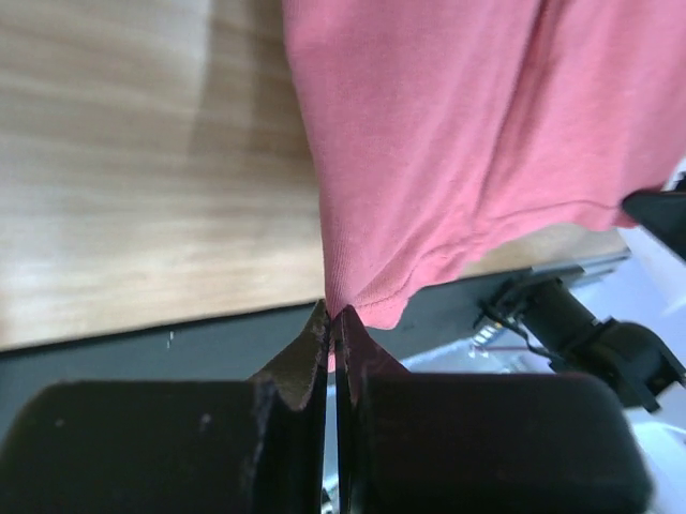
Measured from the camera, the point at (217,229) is 16 cm away.
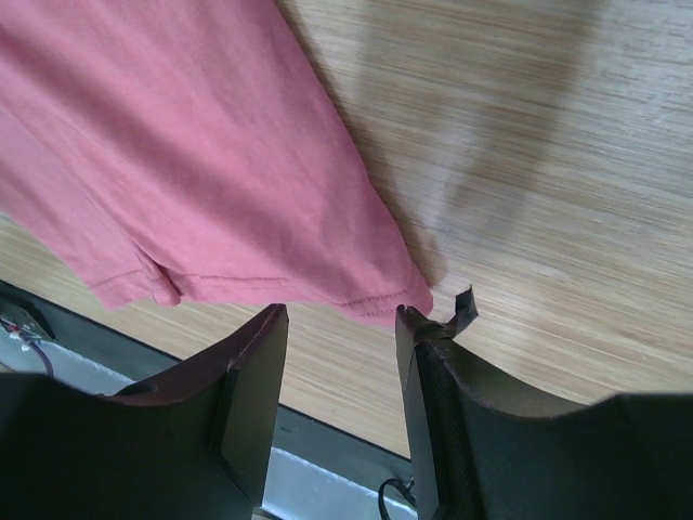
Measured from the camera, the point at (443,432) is 8 cm away.
